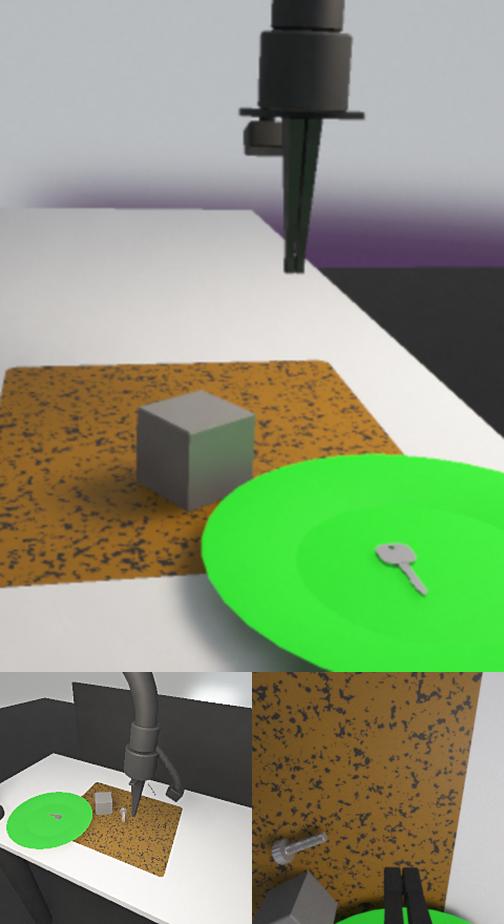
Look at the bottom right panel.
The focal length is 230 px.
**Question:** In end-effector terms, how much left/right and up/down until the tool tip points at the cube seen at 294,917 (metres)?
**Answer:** Left by 0.087 metres and down by 0.107 metres

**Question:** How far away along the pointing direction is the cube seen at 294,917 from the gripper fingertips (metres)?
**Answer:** 0.063 metres

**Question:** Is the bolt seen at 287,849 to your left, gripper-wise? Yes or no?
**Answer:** Yes

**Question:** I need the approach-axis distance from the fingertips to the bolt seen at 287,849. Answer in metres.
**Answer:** 0.102 metres

